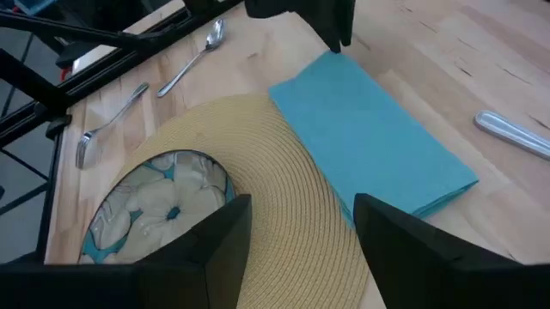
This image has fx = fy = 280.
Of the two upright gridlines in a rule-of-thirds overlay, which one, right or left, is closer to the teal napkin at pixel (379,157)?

right

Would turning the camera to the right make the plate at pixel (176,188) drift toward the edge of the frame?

yes

